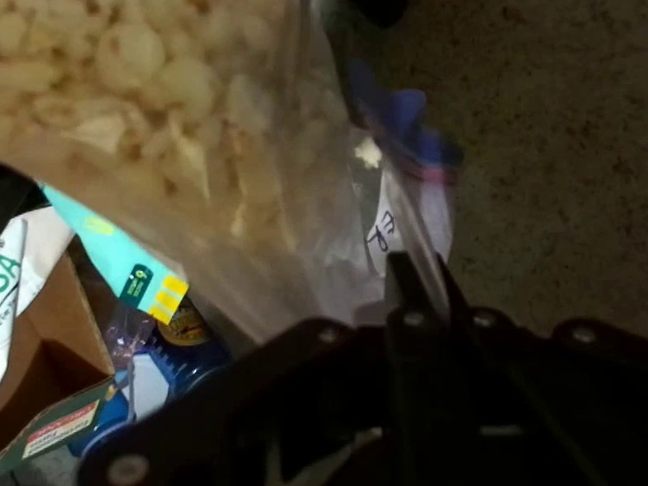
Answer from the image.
What's the distance to the point at column 646, row 303 from the camera position? A rough figure will do.
47 centimetres
What's the distance to the point at column 623, row 137 from the camera position? A rough figure will do.
43 centimetres
What's the distance to the point at column 54, row 483 from the camera position? A rough figure will do.
104 centimetres
What's the distance to the point at column 173, row 354 from the camera position? A rough figure will do.
85 centimetres
What's the distance to the point at column 550, row 312 from the camera position? A rough figure will do.
52 centimetres
What's the distance to the point at column 506, row 104 from the camera position? A rough figure will do.
48 centimetres
the depth at the point at column 562, row 58? A rough figure will do.
43 centimetres
Work out how far the point at column 506, row 104 is from the point at column 550, row 312. A rough figure will do.
18 centimetres
